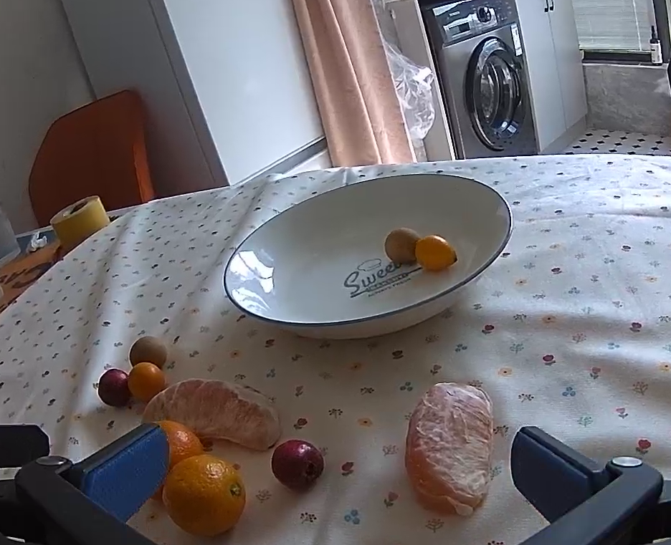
**Now find how far the spot at pixel (636,145) is from the spot at pixel (87,316). Report lengths in m.**
Estimated: 2.617 meters.

**Find how much deeper the spot at pixel (636,145) is than the spot at pixel (574,375) in this image. Report lengths in m.**
I'd say 2.053 meters.

**How far is the spot at pixel (574,375) from the spot at pixel (235,379) (m)?**
It's about 0.207 meters.

**How do the spot at pixel (564,468) and the spot at pixel (87,316) compare, which is closer to the camera?**
Pretty sure it's the spot at pixel (564,468).

**Is the spot at pixel (325,275) further away from the camera than the spot at pixel (451,78)?**
no

